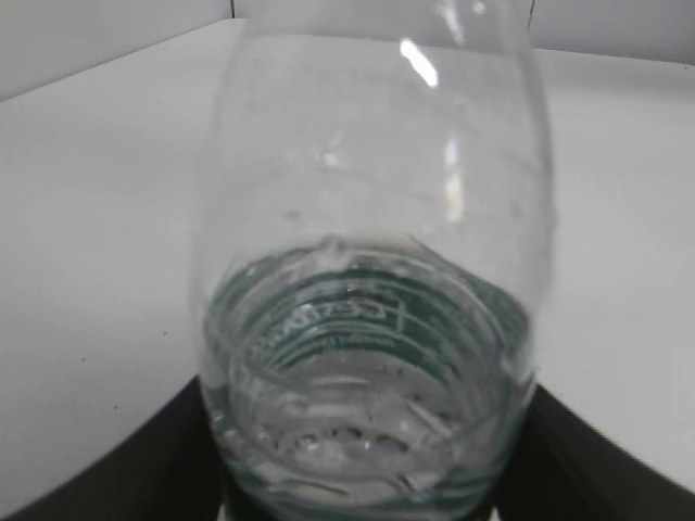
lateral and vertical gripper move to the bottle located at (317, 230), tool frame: 2 cm left, 2 cm down
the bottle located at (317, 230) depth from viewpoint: 29 cm
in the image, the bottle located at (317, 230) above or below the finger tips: above
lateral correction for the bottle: 2 cm left
